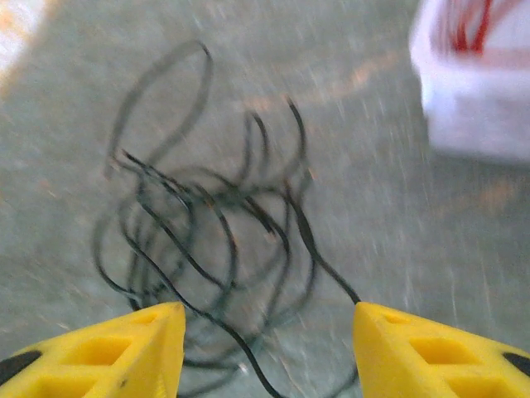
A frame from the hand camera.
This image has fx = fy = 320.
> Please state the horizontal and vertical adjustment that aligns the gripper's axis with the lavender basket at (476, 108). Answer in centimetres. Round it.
Right 9 centimetres and up 5 centimetres
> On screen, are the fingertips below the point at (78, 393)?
No
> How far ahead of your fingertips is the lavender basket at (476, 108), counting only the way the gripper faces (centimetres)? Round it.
7 centimetres
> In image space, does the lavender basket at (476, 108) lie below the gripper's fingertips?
No
